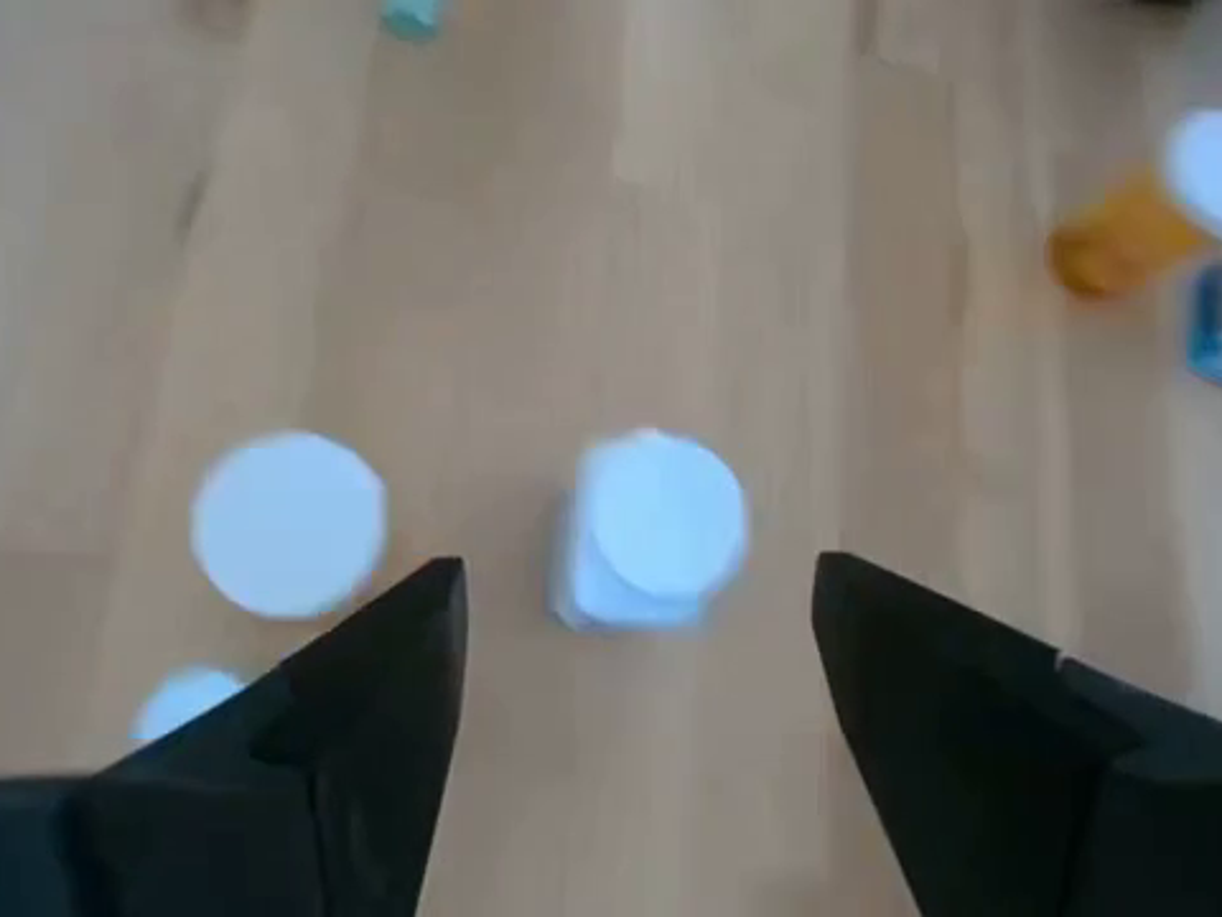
Input: Hey, how wide's the white cap at 288,526?
Output: 0.044 m
Input: What is the depth value of the white cap at 288,526?
Output: 0.199 m
Input: How far is the white bottle at 653,548 from where the picture was taken?
Output: 0.195 m
